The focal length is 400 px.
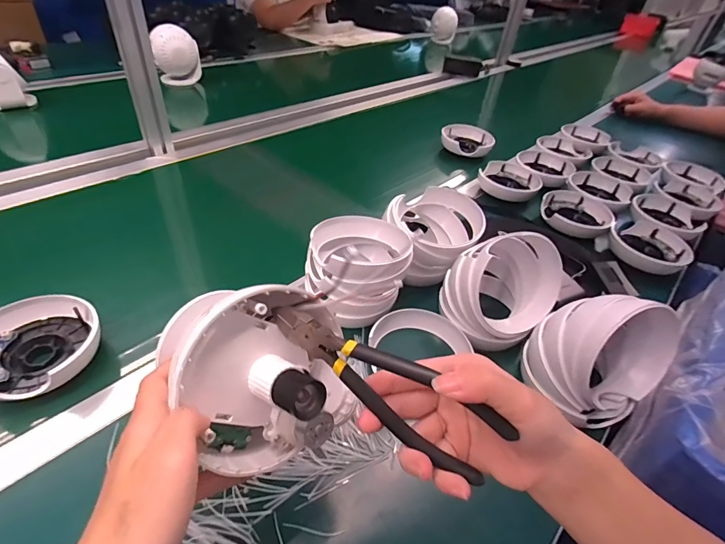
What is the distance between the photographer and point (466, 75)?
142.6 cm

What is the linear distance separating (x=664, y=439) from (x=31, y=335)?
60.5 centimetres

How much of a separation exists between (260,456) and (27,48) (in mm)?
1361

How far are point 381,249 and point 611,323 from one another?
0.274m

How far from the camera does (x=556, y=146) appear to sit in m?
0.935

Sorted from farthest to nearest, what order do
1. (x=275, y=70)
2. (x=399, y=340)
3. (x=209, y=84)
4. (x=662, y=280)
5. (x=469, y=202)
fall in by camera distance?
(x=275, y=70) > (x=209, y=84) > (x=662, y=280) > (x=469, y=202) > (x=399, y=340)

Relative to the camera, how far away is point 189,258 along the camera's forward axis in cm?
96.2

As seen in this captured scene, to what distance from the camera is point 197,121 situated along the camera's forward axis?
1160 mm

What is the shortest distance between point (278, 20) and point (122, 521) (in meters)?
2.018

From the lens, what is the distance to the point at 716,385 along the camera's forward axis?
32.6 centimetres

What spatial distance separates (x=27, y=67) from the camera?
1.048 metres

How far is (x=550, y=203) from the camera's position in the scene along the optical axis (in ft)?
2.360

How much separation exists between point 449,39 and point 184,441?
83.94 inches

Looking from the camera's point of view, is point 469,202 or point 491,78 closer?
point 469,202

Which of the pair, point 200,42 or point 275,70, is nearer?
point 200,42

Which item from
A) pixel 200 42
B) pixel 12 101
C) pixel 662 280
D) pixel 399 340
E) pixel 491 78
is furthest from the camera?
pixel 491 78

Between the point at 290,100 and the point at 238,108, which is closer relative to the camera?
the point at 238,108

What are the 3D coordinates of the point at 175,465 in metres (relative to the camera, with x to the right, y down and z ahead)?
(-0.081, 0.084, 0.173)

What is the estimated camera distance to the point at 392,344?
48.2 centimetres

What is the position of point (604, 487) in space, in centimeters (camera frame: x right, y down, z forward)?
(13.8, 12.3, 22.7)

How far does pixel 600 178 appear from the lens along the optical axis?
2.663ft

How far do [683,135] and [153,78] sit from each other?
5.134 feet

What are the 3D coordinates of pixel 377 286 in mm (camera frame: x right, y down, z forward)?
(18, 17, 466)
